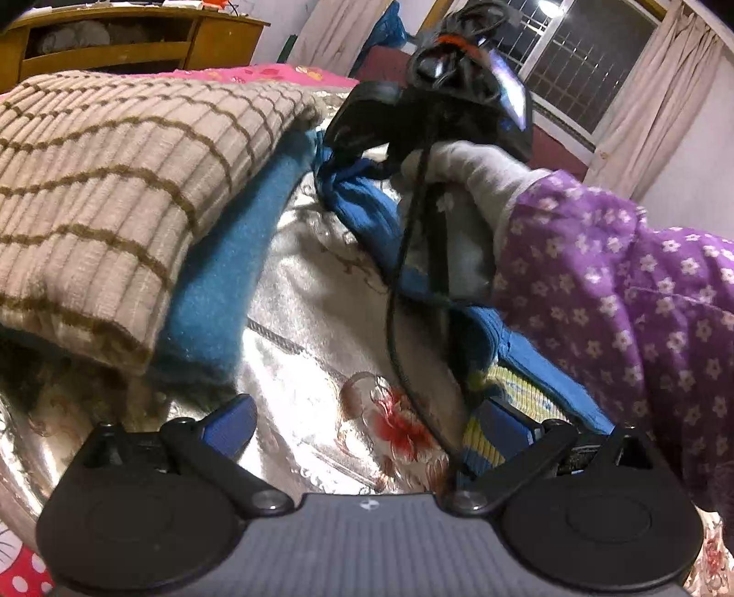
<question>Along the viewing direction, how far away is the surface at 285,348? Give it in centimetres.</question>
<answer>That's 18.8 cm.</answer>
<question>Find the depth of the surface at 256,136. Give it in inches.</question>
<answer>5.6 in.</answer>
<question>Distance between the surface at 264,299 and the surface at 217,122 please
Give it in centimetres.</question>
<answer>They're about 11.4 cm apart.</answer>
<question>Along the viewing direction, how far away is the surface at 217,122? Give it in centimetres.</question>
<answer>Somewhere near 11.6 cm.</answer>
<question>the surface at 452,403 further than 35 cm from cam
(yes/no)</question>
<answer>no</answer>
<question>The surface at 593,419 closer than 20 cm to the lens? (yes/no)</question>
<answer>no</answer>
